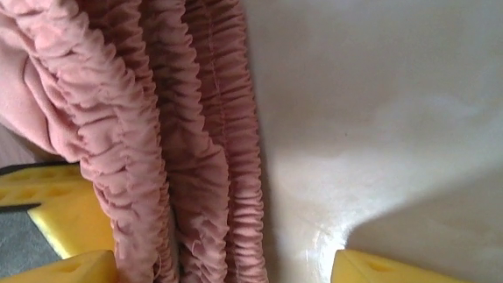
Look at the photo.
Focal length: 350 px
The horizontal offset in the image from the tool tip to the pink cloth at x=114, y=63 is 1 in to the left.
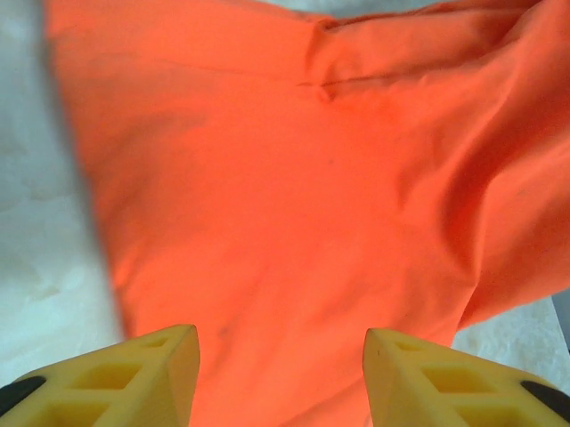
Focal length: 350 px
The horizontal offset in the image from the tool tip to the cloth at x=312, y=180 is 1 in to the right.
